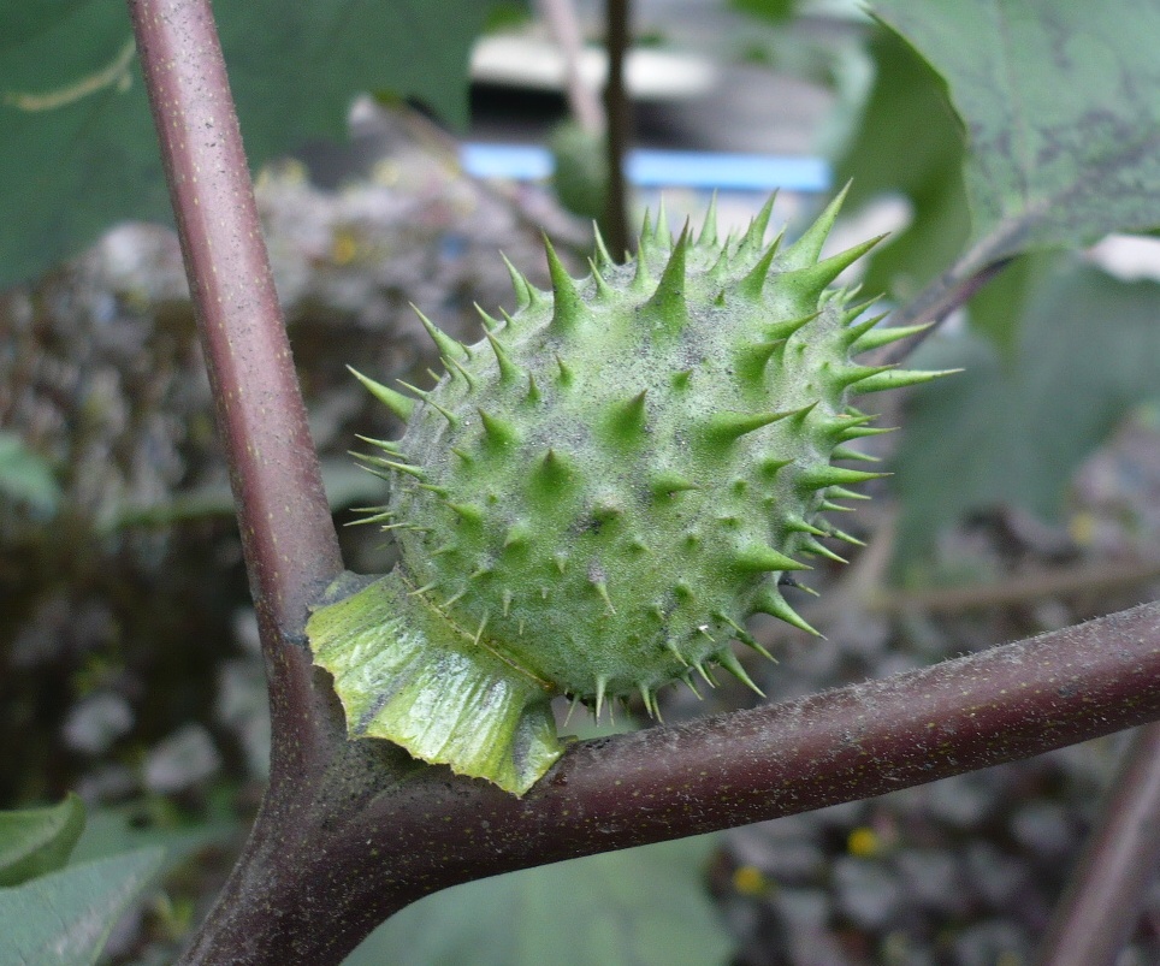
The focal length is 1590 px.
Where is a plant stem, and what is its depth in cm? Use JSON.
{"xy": [941, 301], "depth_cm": 14.6}
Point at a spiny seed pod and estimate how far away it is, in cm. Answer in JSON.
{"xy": [602, 492], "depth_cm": 12.6}
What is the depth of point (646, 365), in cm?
12.7
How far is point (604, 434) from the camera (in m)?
0.126
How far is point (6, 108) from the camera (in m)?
0.170
